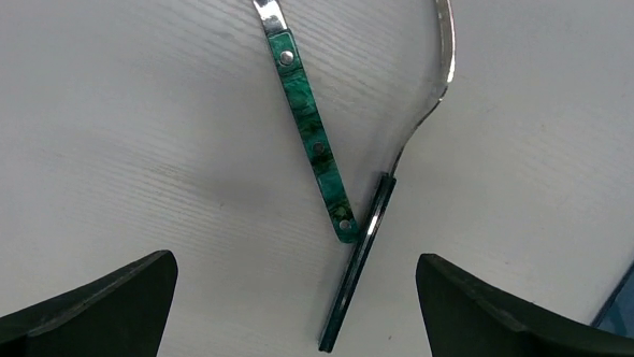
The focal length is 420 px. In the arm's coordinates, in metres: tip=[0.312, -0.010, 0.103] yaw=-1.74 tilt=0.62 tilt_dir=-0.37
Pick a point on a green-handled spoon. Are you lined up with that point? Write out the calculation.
Green-handled spoon: at (312, 133)
Where the gripper would land if lowered vertically: (280, 202)
Offset right in the image ≈ 0.016 m
Offset up in the image ≈ 0.038 m
Image right, in the arm's axes = (cos(yaw), sin(yaw)) = (cos(-1.74), sin(-1.74)) = (-0.168, -0.986)
Image up, in the arm's axes = (-sin(yaw), cos(yaw)) = (0.986, -0.168)
Move = offset right × image right + offset up × image up = 0.016 × (-0.168, -0.986) + 0.038 × (0.986, -0.168) = (0.035, -0.022) m
Goal = tip + move = (0.312, -0.010) + (0.035, -0.022) = (0.347, -0.032) m
Length of the move = √(0.035² + (-0.022)²) = 0.041 m
Lined up (within 0.02 m)? 0.041 ≥ 0.02, so no
